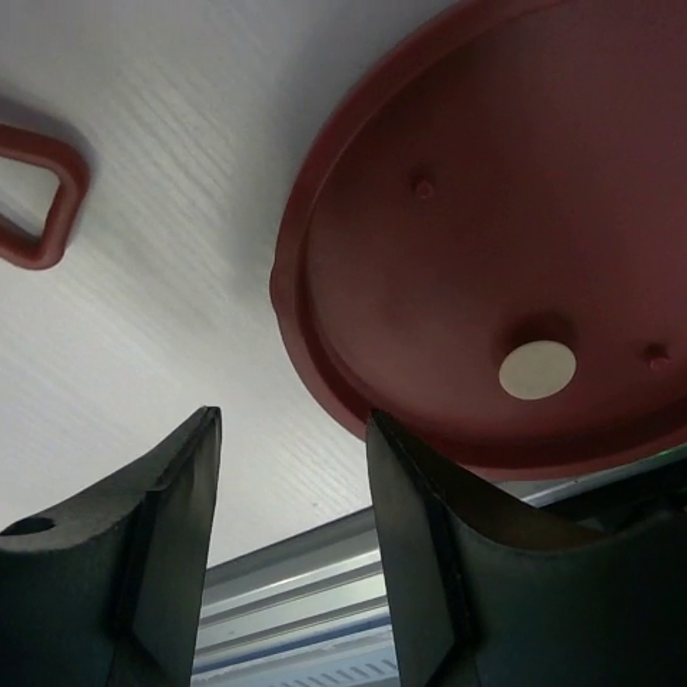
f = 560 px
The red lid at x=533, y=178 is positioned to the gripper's right.
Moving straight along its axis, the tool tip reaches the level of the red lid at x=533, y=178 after 33 millimeters.
